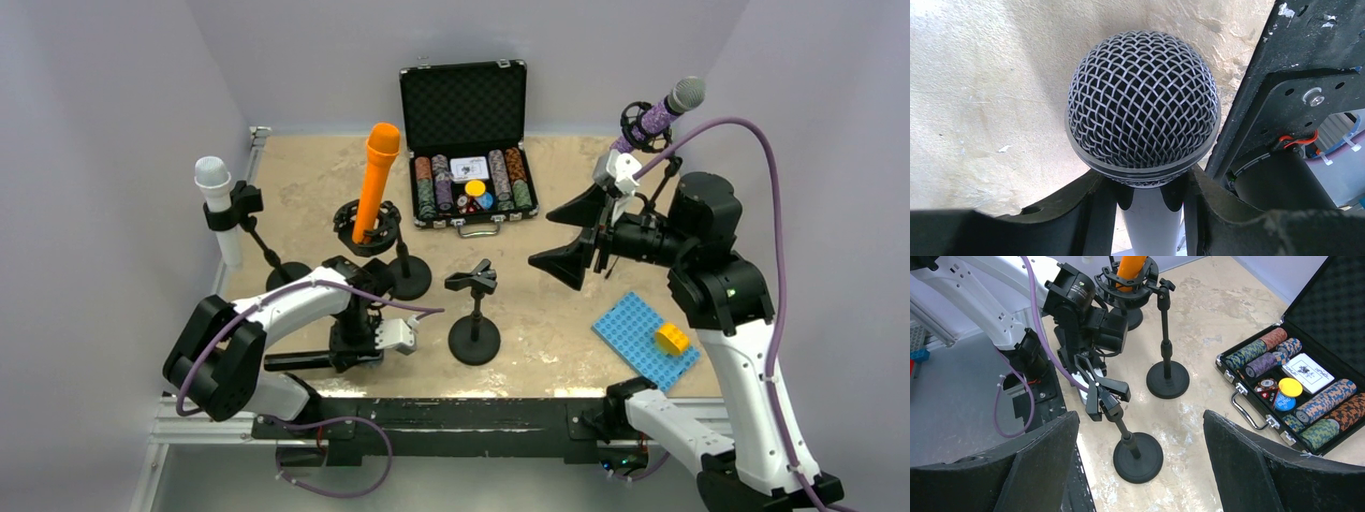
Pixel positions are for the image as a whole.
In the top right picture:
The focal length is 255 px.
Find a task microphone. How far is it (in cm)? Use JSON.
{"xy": [1141, 114], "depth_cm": 8.3}
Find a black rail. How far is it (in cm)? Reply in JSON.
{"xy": [1300, 37], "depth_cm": 13.6}
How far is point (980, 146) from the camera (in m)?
0.137
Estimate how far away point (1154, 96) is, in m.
0.082
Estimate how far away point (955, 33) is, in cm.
9.1
